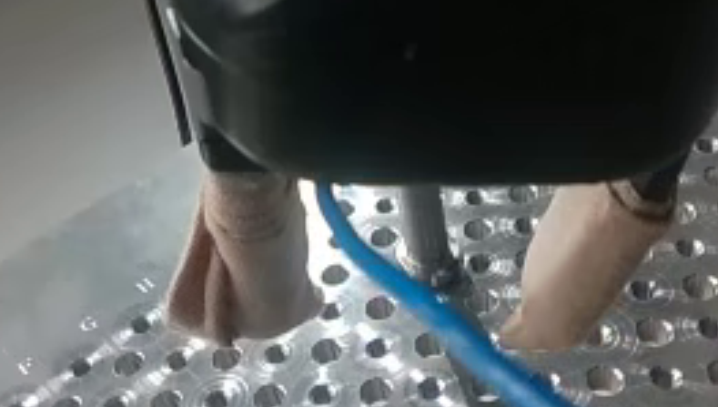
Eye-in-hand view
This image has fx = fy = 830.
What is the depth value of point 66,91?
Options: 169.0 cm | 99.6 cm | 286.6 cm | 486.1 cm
169.0 cm

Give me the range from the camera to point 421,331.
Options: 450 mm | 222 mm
222 mm

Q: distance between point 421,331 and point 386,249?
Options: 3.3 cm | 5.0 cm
3.3 cm

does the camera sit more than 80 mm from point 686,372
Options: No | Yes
Yes

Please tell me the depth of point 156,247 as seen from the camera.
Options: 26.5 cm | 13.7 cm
26.5 cm

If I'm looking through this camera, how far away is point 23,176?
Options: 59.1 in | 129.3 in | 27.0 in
59.1 in

